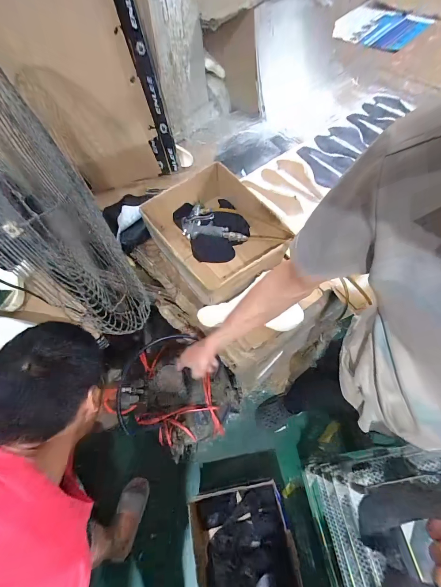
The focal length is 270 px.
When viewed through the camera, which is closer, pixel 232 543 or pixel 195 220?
pixel 195 220

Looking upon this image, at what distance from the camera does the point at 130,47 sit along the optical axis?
665 mm

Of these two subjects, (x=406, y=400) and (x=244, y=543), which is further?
(x=244, y=543)

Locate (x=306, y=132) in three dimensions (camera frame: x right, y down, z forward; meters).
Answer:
(0.397, -0.751, 1.247)

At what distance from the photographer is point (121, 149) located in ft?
2.703

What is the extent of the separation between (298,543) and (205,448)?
0.500m

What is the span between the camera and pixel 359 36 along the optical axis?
1573 millimetres

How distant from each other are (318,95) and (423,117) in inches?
50.66

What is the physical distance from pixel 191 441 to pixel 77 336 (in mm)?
575

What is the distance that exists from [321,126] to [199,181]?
83.1cm

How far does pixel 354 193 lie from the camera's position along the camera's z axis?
0.246m

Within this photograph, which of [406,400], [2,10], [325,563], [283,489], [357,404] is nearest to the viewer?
[406,400]

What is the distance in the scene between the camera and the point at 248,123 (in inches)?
42.94

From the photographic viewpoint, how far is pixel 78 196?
32.45 inches

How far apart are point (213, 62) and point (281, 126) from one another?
0.380 m

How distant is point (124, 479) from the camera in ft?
3.889

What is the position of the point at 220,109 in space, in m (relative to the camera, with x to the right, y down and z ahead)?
(-0.001, -0.748, 1.090)

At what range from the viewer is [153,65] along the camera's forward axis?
2.408ft

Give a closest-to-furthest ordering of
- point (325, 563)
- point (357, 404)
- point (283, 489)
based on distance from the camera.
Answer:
point (357, 404) → point (325, 563) → point (283, 489)

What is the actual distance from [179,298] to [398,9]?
2480mm

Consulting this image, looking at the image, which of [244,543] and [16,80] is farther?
[244,543]

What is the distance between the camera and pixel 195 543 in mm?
1041

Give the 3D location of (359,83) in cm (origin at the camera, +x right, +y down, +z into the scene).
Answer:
(66.7, -100.5, 128.3)
